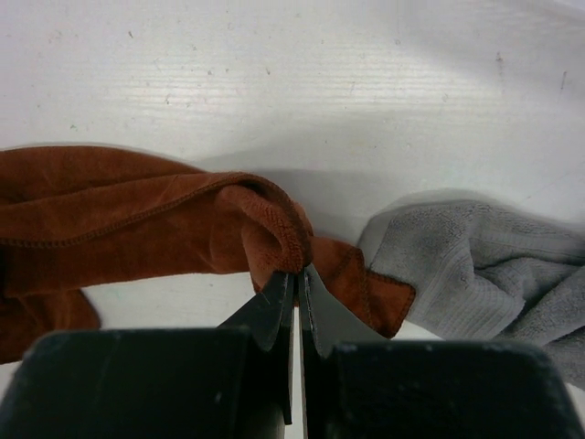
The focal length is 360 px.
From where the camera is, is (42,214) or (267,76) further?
(42,214)

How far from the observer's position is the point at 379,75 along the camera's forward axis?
244 millimetres

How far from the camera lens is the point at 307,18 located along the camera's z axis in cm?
24.1

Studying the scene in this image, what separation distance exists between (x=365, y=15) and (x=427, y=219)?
0.142 meters

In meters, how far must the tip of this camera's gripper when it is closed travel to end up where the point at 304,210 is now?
0.132

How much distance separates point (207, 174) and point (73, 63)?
136mm

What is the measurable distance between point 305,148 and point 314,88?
4.2 cm

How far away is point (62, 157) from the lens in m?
0.287

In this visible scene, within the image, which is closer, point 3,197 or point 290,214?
point 290,214

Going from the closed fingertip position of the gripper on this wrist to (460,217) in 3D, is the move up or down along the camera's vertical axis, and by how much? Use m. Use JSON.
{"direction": "up", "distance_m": 0.023}

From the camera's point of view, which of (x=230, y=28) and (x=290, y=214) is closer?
(x=290, y=214)

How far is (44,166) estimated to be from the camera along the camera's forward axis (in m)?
0.290

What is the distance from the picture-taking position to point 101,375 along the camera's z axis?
0.031m

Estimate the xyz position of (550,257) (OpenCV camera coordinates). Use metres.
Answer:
(0.174, 0.022, 0.247)

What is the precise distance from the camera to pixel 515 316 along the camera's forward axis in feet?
0.767

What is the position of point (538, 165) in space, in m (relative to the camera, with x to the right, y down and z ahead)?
(0.164, -0.041, 0.244)

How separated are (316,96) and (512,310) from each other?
0.194 metres

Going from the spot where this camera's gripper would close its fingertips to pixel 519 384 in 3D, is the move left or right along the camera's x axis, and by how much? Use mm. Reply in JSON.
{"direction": "right", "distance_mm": 21}

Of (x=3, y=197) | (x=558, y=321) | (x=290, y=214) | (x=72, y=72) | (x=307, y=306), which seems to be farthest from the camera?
(x=3, y=197)

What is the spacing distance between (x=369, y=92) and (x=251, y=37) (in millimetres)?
91

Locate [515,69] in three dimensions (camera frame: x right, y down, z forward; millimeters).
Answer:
(140, -101, 230)

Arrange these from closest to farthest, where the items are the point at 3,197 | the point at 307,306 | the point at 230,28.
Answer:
1. the point at 307,306
2. the point at 230,28
3. the point at 3,197

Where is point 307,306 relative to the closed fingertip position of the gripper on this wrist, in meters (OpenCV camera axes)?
(0.003, 0.003, -0.055)

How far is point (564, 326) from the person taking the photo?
0.225m

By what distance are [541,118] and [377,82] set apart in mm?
111

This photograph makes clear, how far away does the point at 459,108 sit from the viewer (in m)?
0.242

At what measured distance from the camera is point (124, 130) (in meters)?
0.282
